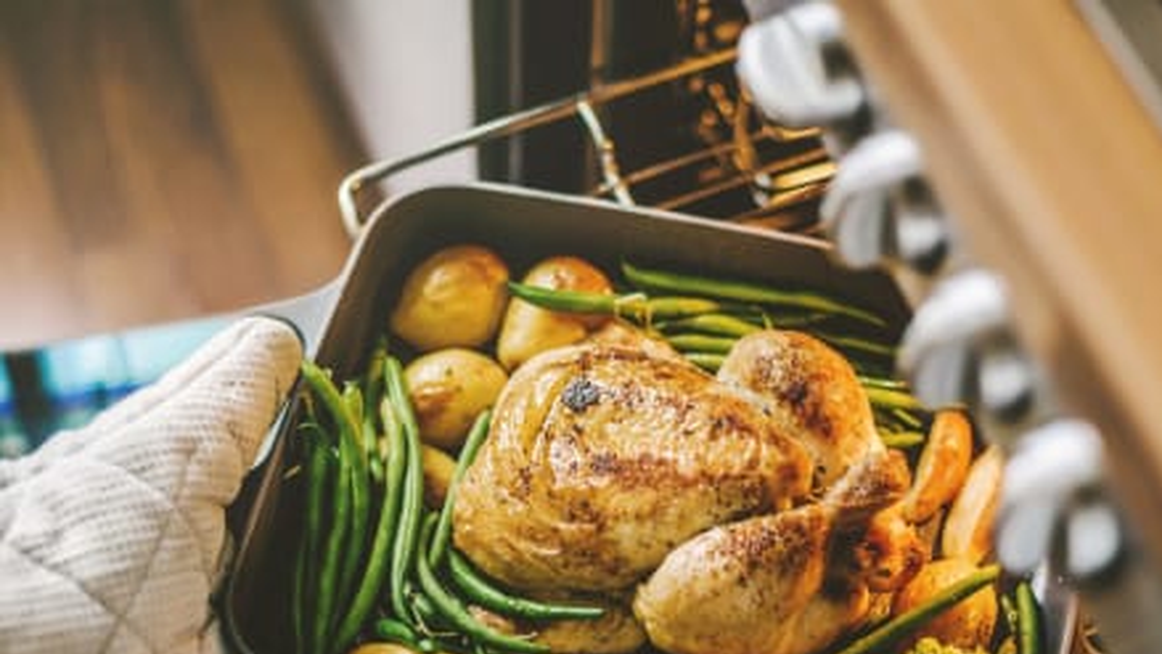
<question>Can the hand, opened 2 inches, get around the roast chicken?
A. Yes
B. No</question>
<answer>B. No</answer>
